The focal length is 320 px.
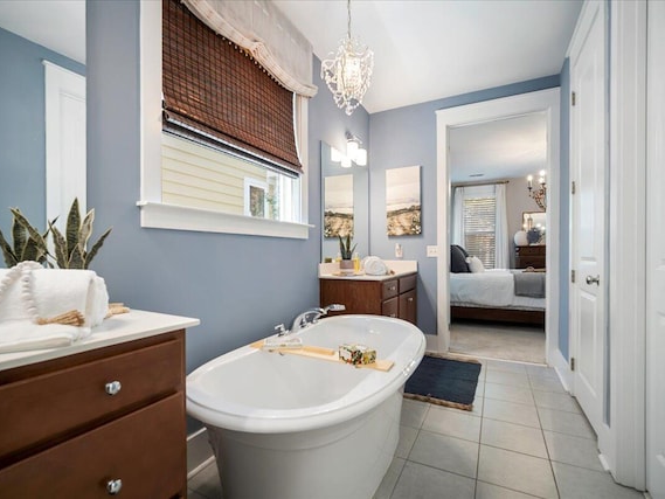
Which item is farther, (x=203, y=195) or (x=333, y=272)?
(x=333, y=272)

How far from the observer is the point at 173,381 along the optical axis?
0.90 m

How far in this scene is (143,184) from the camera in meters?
1.34

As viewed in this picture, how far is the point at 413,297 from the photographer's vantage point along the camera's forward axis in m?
3.32

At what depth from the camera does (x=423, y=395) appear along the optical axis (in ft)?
7.56

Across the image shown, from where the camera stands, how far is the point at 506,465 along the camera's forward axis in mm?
1554

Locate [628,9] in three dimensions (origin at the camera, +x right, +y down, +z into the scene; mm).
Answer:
(1300, -1055, 1419)

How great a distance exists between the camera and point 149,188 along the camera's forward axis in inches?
53.4

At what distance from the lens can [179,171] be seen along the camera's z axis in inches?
66.9

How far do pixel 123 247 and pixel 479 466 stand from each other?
1.90 metres

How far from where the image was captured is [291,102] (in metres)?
2.38

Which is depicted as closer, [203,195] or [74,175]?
[74,175]

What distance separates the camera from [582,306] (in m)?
2.10

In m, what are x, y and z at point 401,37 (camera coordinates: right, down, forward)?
(0.51, -1.58, 2.38)

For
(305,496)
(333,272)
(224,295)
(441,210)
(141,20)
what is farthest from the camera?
(441,210)

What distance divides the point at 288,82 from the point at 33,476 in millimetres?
2296

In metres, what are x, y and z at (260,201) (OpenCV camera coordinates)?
(-0.50, -0.33, 2.18)

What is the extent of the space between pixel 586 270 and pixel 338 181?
2.01 m

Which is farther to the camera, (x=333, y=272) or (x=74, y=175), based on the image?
(x=333, y=272)

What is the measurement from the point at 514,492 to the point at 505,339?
268 centimetres

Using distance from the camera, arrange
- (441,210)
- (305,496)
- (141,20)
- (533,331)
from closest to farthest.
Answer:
(305,496) < (141,20) < (441,210) < (533,331)

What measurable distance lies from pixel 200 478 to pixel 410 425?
1.17 m

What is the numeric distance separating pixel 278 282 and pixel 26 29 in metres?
1.61
